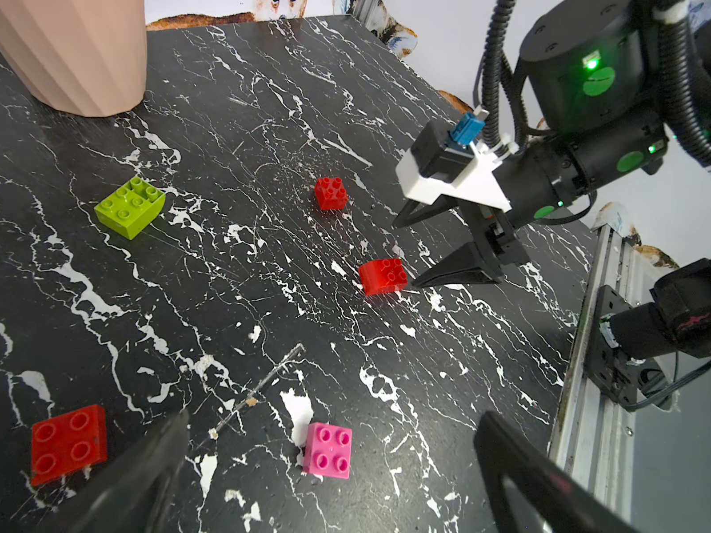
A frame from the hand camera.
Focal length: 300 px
5.4 inches — is the peach pot at [69, 55] closer than that to the camera? Reply YES or NO.
=> NO
Judging by depth only, is the curved red brick at [384, 276] nearer to the viewer than the pink brick at [327, 450]? Reply YES or NO.
=> NO
Estimate the distance that separates the pink brick at [327, 450] and the curved red brick at [384, 276].
=> 6.3 inches
How far away does the lime green brick at [130, 207] sit from the point where this was shot?
=> 9.8 inches
How far is the spot at [670, 67] from me, looking through this camera?
=> 7.0 inches
